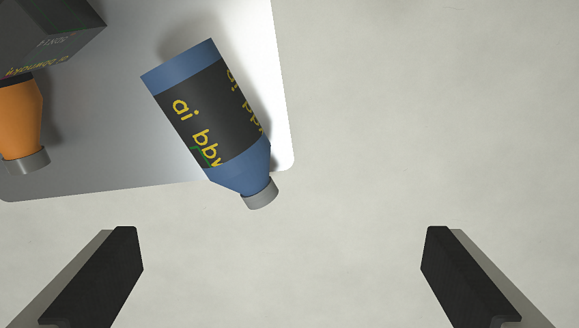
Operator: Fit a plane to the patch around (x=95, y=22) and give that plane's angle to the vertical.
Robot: roughly 0 deg
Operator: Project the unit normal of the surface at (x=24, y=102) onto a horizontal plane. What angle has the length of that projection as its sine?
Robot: roughly 75 deg
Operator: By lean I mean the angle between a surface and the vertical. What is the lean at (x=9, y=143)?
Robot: roughly 54 deg
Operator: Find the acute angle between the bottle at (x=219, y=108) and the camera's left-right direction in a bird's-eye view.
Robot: roughly 63 deg
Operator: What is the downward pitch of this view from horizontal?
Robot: roughly 64 deg
